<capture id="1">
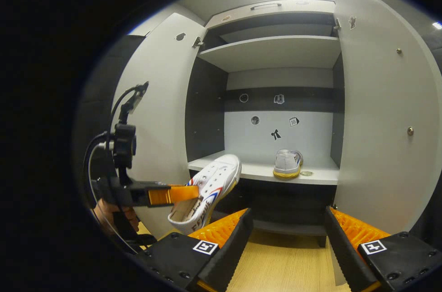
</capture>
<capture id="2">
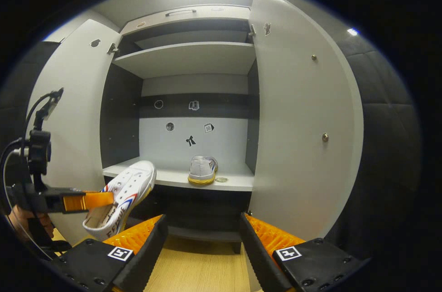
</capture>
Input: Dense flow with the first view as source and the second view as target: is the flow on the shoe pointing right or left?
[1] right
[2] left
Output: 2
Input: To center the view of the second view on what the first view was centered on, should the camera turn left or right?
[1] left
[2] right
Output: 1
